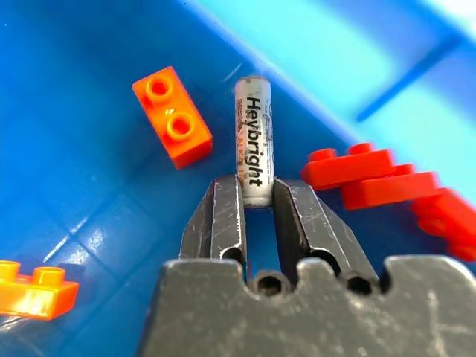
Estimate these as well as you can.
Along its longest axis, the battery measures 1.9 in.
The width of the battery is 0.5 in.
